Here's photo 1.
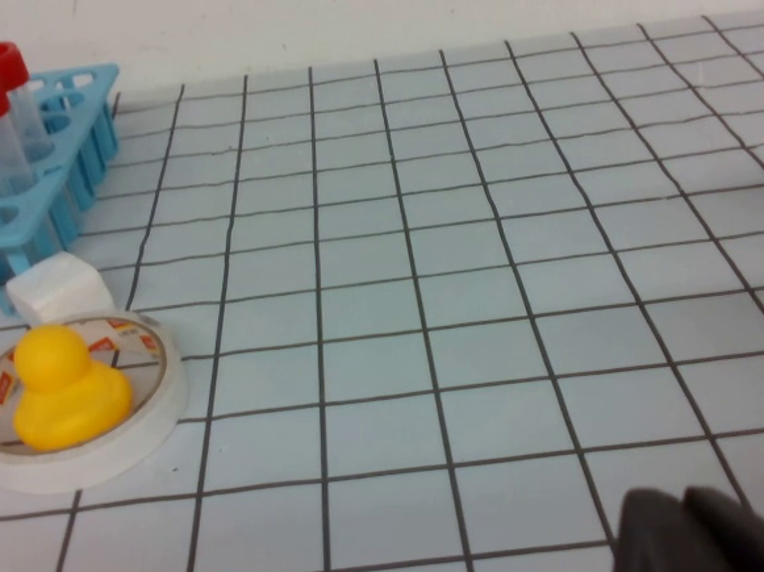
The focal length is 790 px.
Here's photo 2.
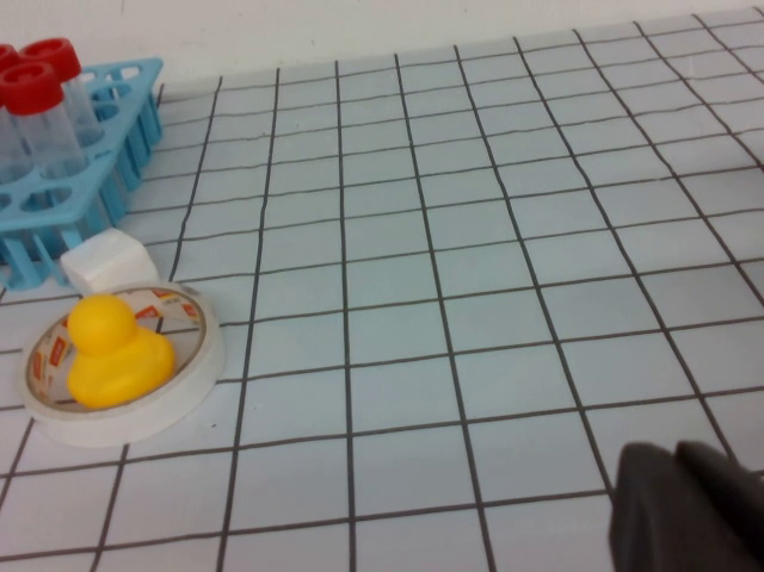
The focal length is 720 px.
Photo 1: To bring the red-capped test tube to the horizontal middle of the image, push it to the right.
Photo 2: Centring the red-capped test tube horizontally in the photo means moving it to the right.
